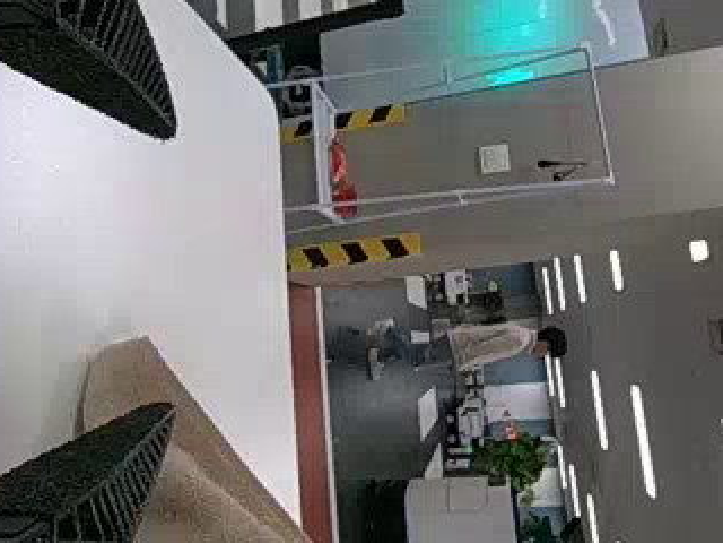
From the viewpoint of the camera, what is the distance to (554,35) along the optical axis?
7.257 ft

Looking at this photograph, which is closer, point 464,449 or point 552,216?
point 552,216

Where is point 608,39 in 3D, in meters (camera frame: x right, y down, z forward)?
(1.116, -1.045, 2.153)

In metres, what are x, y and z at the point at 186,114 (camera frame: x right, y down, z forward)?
(-0.165, -0.149, 0.466)

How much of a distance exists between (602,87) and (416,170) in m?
0.870

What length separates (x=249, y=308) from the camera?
0.548m

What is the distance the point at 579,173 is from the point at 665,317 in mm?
3359

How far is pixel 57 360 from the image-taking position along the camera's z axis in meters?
0.302

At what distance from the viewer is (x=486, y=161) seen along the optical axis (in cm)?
215.5

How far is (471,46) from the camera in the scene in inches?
90.43

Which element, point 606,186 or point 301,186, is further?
point 301,186

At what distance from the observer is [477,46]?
7.512ft

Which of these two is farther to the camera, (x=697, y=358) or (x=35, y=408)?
(x=697, y=358)

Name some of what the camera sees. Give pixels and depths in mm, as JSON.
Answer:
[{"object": "leafy plant", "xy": [511, 460], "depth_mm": 8862}]

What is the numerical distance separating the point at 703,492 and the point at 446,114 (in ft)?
13.794

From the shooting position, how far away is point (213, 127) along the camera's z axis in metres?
0.514

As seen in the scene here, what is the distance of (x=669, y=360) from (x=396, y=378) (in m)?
2.745

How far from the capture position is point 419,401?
6.709 m
